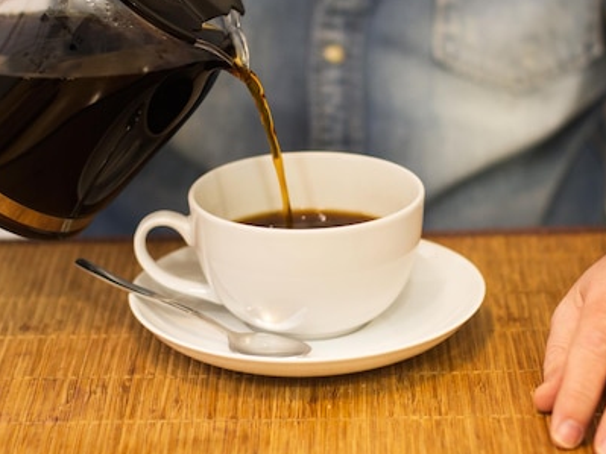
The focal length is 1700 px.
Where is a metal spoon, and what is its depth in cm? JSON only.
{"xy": [234, 337], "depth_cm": 75.9}
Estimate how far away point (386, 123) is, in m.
1.111
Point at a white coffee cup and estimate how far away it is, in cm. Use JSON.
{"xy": [298, 258], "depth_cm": 73.3}
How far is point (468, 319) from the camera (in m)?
0.778
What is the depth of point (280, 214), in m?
0.815
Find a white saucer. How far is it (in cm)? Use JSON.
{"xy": [345, 354], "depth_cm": 74.6}
